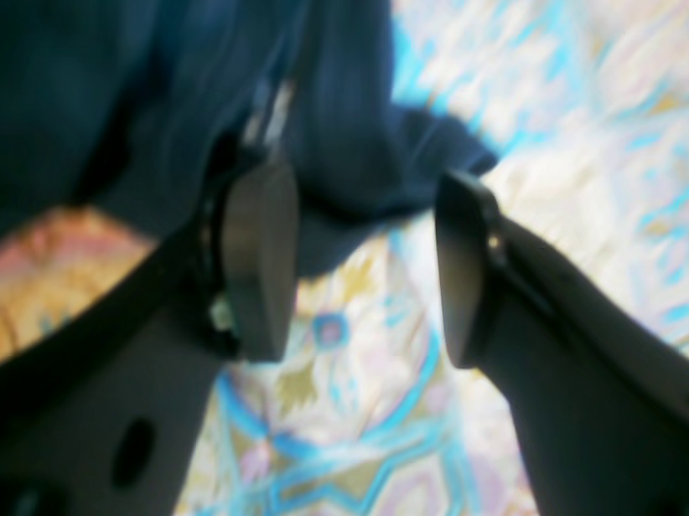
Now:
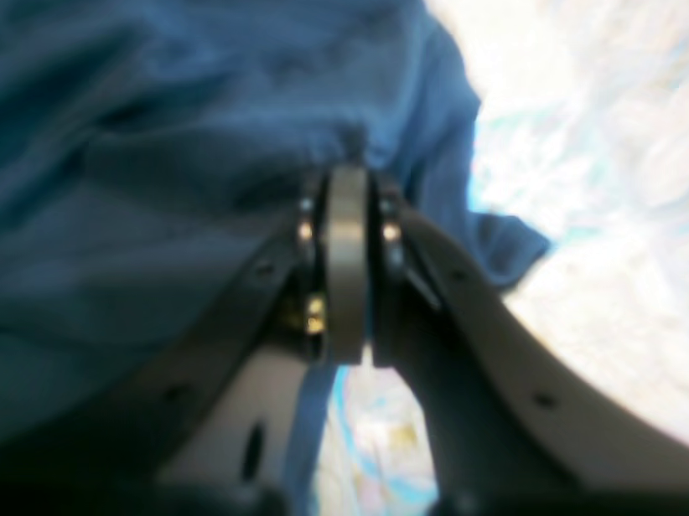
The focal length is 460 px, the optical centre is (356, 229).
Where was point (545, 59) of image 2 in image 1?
out of view
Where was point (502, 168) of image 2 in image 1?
[449, 42]
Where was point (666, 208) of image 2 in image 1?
[624, 115]
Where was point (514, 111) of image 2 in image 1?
out of view
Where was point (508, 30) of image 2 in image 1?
out of view
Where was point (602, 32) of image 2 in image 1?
out of view
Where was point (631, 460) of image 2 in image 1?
on the gripper
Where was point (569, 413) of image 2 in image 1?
on the gripper
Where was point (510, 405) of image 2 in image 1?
on the gripper
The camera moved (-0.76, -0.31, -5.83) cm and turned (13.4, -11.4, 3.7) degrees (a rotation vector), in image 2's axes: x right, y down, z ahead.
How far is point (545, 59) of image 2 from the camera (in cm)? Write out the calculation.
In image 1: out of view, so can't triangulate
Depth by eye ≈ 26.9 cm
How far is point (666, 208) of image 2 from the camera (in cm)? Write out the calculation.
In image 1: (624, 115)
Lens distortion: small
Corrected for the turn = (624, 115) rotated by (-13.4, 11.4, -3.7) degrees = (745, 195)
Disparity in x = 745 - 666 = 79 px
Pixels from centre = 745 - 356 = 389 px
Depth = (focal length · move right - pixels from centre · move ahead) / disparity = (460 · (-0.76) - 389 · (-5.83)) / 79 = (-349.6 - (-2267.87)) / 79 = 1918.27 / 79 = 24.3 cm
